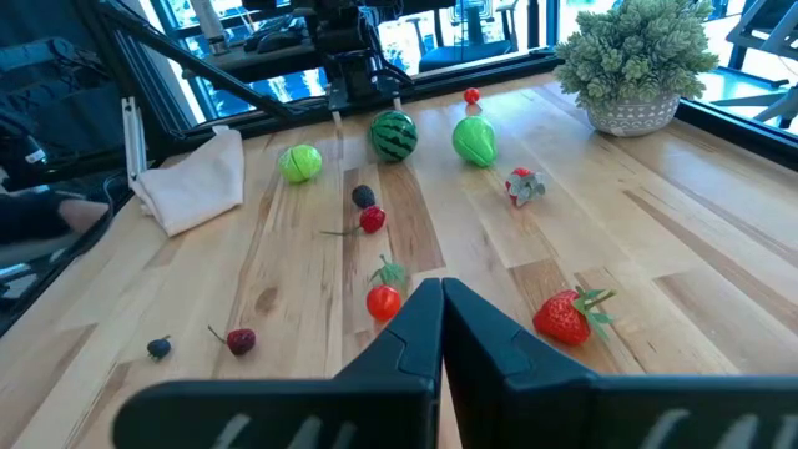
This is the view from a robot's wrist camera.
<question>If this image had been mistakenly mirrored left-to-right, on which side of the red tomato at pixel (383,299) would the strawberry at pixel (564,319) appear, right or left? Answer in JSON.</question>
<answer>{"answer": "left"}</answer>
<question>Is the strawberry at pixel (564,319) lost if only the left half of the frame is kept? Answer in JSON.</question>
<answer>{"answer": "yes"}</answer>
